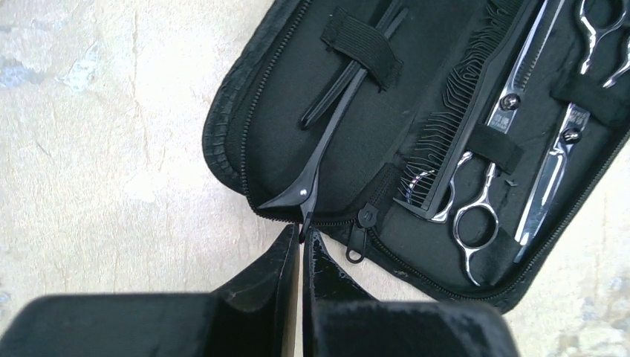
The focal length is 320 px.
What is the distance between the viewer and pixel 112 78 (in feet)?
0.567

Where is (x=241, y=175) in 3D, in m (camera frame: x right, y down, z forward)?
(-0.034, -0.002, 0.140)

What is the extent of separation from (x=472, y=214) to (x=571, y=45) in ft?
0.337

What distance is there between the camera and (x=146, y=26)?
171 millimetres

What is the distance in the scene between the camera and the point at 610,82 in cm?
16.5

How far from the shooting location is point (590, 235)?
18.0 centimetres

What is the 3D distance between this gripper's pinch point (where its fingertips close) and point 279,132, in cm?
4.8

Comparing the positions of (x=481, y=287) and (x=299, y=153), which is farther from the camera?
(x=481, y=287)

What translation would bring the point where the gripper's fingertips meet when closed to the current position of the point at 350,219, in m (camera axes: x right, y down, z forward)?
(0.024, -0.005, 0.016)

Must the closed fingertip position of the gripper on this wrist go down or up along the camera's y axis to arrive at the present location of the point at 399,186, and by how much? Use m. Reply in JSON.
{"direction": "up", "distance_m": 0.022}

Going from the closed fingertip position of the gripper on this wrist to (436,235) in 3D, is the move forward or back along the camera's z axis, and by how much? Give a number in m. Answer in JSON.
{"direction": "forward", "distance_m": 0.025}

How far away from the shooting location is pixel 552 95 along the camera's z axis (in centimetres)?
16.7

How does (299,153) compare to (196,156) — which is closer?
(299,153)

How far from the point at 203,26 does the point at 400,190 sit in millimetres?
137

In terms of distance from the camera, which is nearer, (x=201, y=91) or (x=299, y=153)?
(x=299, y=153)

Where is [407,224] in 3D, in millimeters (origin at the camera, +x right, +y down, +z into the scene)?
(47, 23, 171)

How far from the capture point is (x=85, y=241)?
0.586ft

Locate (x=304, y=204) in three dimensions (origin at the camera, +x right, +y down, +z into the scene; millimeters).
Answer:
(-7, 10, 146)

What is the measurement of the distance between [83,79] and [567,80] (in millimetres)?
260

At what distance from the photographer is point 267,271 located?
0.091 m

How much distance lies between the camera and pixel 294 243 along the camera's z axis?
0.391 ft

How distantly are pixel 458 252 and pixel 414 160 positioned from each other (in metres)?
0.058

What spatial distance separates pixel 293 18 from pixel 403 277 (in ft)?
0.469

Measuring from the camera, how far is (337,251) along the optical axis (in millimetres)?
179

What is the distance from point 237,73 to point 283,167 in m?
0.047
